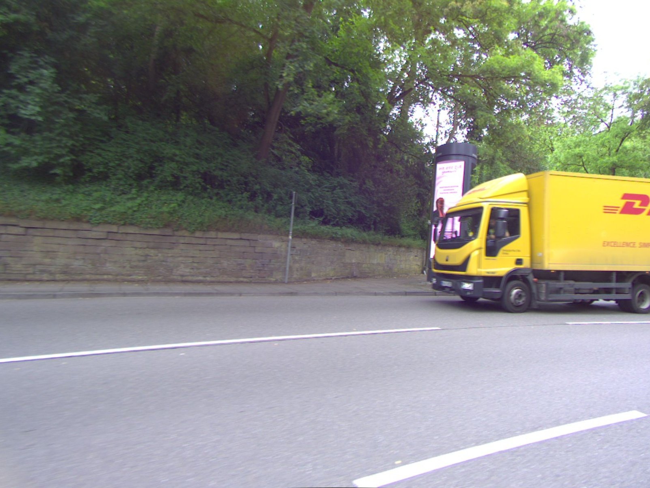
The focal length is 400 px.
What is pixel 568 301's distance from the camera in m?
11.0

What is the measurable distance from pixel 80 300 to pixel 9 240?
4.18m

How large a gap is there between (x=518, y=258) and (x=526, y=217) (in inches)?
46.5

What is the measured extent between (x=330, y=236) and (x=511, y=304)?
7.27 meters

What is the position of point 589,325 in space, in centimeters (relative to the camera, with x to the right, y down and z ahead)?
(512, 151, 753)

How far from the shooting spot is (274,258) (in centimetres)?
1316

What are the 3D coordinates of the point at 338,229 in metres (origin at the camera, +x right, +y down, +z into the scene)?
(0.54, -0.53, 15.56)

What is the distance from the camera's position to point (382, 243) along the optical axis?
59.1 ft

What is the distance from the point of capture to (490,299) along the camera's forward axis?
35.5ft

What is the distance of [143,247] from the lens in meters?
11.8

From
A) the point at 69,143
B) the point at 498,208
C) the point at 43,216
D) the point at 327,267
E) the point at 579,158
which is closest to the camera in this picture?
the point at 498,208

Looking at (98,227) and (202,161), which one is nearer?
(98,227)

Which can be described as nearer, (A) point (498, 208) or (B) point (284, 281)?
(A) point (498, 208)

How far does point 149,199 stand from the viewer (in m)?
12.3

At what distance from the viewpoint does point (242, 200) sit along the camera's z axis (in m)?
13.3

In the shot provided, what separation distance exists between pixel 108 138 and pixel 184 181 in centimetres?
329

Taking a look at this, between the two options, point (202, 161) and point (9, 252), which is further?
point (202, 161)

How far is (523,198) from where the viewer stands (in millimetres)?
9471

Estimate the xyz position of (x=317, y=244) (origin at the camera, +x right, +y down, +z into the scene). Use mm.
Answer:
(-282, 4, 14706)

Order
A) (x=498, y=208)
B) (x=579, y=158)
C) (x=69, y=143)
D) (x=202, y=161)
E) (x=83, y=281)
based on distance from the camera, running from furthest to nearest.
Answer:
(x=579, y=158), (x=202, y=161), (x=69, y=143), (x=83, y=281), (x=498, y=208)

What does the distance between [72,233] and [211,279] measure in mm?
3785

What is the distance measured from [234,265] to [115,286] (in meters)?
3.92

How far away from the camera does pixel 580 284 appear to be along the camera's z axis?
9.44 meters
